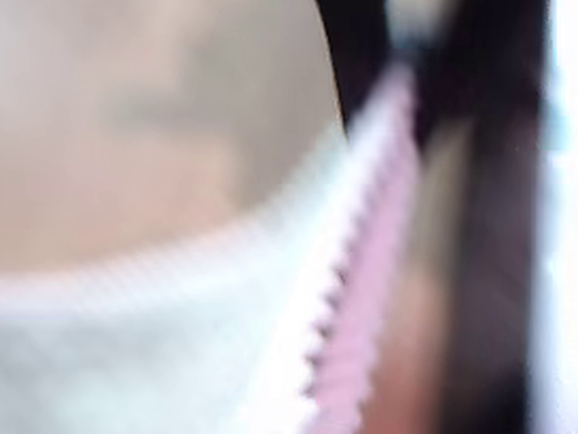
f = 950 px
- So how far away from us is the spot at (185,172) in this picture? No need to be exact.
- Along the camera's viewing axis, the spot at (185,172) is 0.34 metres out.
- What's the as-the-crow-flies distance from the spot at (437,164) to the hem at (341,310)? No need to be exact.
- The hem at (341,310) lies at a distance from the spot at (437,164) of about 0.19 metres.
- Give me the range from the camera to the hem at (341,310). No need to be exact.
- The hem at (341,310) has a depth from the camera of 0.14 metres.
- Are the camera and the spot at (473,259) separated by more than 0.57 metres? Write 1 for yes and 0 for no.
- 0
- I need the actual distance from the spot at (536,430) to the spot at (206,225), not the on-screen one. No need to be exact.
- A string stretched from the spot at (536,430) to the spot at (206,225) would measure 0.13 metres.
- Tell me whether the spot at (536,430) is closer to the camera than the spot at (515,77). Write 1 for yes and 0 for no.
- 1
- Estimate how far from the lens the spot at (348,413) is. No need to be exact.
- The spot at (348,413) appears at a camera distance of 0.13 metres.
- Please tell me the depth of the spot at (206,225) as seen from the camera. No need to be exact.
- In camera coordinates, the spot at (206,225) has a depth of 0.33 metres.
